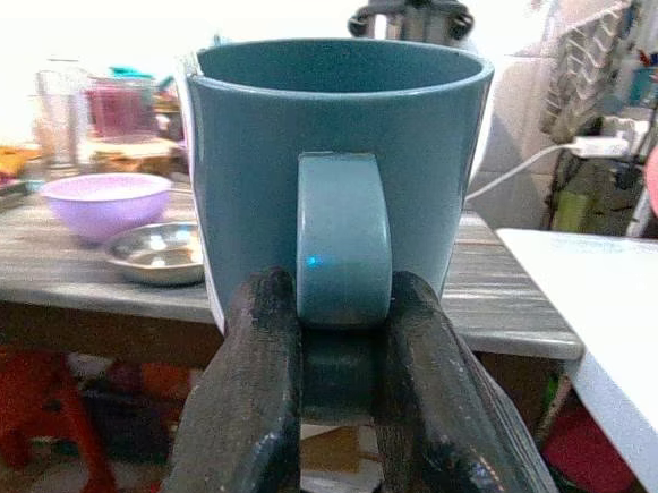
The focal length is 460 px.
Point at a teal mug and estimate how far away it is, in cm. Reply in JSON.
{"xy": [332, 146], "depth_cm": 8.7}
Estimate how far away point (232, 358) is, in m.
0.066
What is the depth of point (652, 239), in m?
0.630
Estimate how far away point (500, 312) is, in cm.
40.9
